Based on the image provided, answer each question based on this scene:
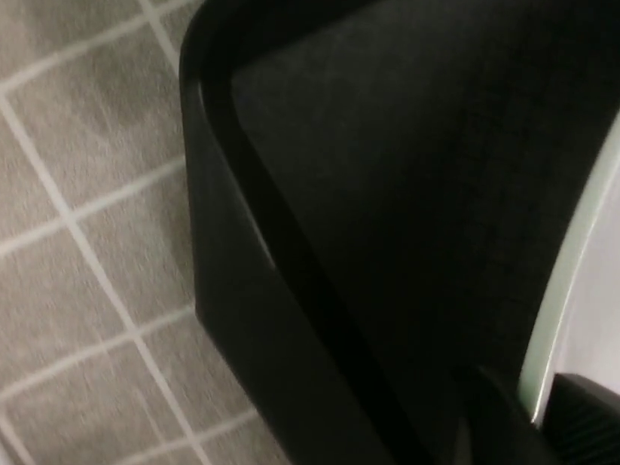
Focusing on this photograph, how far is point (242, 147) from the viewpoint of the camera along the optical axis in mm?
189

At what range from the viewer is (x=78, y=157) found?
0.599 feet

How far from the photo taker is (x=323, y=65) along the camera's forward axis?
0.19 meters

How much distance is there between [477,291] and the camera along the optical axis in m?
0.22

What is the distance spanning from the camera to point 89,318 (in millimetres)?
193

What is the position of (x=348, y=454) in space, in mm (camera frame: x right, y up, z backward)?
(11, -63, -194)

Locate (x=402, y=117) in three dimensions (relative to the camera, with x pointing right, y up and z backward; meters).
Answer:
(0.027, 0.033, -0.200)

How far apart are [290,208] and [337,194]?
0.047 feet

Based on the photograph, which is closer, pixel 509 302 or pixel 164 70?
pixel 164 70

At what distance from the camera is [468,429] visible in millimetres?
100

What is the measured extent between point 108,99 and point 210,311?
0.06 meters

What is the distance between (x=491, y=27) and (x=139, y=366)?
0.14 metres

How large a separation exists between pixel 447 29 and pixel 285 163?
0.06m

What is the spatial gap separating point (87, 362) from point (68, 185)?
5.3cm

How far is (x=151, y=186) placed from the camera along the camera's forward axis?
7.39 inches

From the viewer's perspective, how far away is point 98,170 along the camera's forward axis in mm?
184

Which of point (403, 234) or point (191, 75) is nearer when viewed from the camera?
point (191, 75)

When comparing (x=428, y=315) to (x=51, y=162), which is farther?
(x=428, y=315)

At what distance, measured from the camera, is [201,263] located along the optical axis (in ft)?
0.57

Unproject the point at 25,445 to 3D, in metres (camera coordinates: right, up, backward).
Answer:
(-0.085, -0.064, -0.198)

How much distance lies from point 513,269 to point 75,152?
0.447ft
